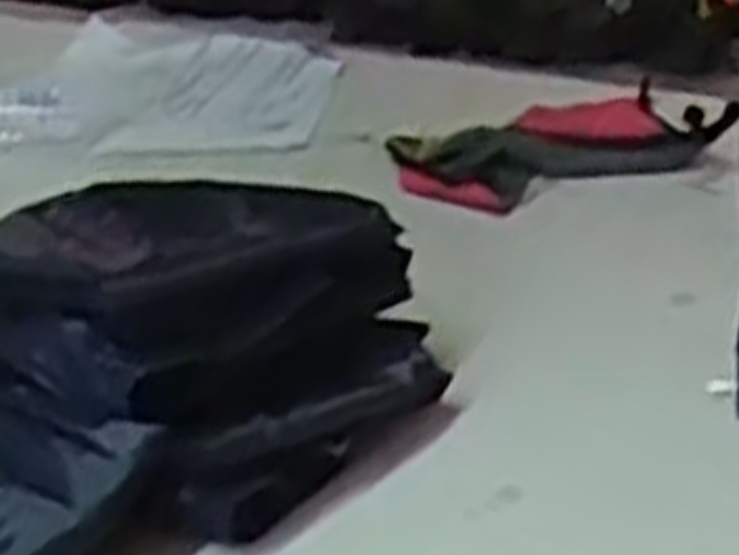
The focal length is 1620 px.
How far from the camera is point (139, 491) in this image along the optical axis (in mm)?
817

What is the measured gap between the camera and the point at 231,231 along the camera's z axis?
36.79 inches

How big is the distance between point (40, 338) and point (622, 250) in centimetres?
39.7

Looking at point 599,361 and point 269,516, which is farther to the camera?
point 599,361

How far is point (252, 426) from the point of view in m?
0.83

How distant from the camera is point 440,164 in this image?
120.8cm

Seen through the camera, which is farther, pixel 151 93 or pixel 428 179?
pixel 151 93

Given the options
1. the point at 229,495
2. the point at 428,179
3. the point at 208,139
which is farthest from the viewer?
the point at 208,139

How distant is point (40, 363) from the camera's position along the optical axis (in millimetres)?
849

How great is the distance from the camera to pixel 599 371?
0.96m

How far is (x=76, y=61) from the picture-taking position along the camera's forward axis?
1508 millimetres

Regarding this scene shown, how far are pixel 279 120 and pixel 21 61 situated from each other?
0.38m

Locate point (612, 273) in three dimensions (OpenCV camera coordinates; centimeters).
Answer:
(15.6, -0.3, 103.8)

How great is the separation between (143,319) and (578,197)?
18.27 inches

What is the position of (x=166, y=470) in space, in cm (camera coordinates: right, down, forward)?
(-10.1, 9.6, 82.0)

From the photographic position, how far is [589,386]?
948mm

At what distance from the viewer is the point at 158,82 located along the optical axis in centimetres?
146.8

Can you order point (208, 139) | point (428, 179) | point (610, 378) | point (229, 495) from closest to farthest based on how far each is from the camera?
point (229, 495) < point (610, 378) < point (428, 179) < point (208, 139)

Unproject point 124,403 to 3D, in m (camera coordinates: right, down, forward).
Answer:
(-0.122, 0.062, 0.816)

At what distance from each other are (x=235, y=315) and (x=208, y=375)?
1.38 inches

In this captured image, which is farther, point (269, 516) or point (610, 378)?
point (610, 378)

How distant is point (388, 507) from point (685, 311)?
0.807ft

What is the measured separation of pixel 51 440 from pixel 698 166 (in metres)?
0.60
